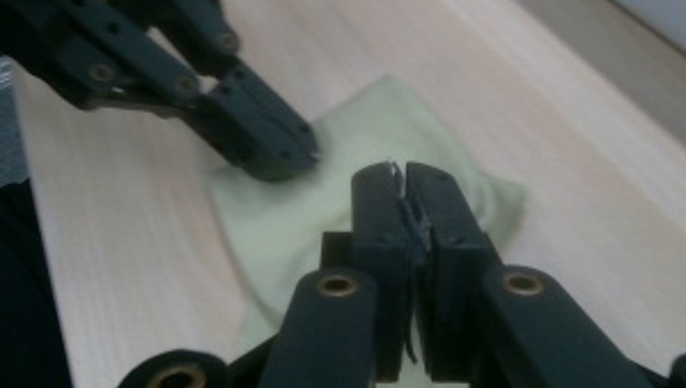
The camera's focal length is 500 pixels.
### Estimate how far from the lens the cloth near (306, 221) is. Give it in centimeters. Tell me briefly.
It's 17.6cm away.

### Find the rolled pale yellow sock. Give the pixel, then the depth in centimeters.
I can't see the rolled pale yellow sock here.

### Depth reading at the point at (446, 86) in centimeters? Tell me briefly.
19.8cm.

